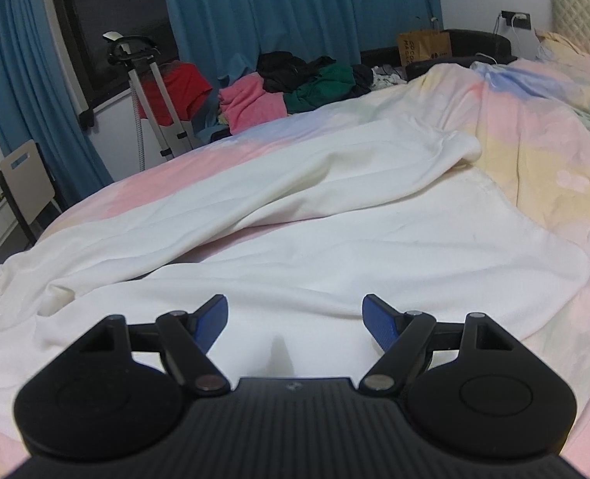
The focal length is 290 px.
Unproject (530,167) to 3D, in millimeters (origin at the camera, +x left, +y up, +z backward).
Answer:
(-364, 109, -324)

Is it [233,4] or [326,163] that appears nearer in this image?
[326,163]

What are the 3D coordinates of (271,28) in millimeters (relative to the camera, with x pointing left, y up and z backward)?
(130, 1133, -1246)

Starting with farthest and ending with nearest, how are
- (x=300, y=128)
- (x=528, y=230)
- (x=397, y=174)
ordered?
1. (x=300, y=128)
2. (x=397, y=174)
3. (x=528, y=230)

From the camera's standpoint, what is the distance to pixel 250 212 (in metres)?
0.346

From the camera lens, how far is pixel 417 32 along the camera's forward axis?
3.518 ft

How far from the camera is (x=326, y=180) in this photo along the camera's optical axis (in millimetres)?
382

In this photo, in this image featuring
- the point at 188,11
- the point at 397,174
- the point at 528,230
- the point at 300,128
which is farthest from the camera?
the point at 188,11

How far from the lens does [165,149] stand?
3.594ft

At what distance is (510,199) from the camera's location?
0.985 ft

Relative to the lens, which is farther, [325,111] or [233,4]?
[233,4]

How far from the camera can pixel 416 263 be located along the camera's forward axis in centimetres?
24.9

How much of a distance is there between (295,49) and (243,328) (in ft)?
5.117

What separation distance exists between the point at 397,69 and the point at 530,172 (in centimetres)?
125.4

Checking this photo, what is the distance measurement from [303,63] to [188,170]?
0.947 meters

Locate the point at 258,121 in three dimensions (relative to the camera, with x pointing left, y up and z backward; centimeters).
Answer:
(15.3, 49.5, -113.2)

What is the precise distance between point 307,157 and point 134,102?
1030 mm

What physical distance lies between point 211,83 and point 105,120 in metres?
0.783

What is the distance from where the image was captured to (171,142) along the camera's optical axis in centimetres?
121.6

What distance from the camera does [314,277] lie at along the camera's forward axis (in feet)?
0.878

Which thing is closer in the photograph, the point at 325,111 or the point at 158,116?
the point at 325,111

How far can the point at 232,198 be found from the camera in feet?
1.275

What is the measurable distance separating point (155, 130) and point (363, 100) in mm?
875
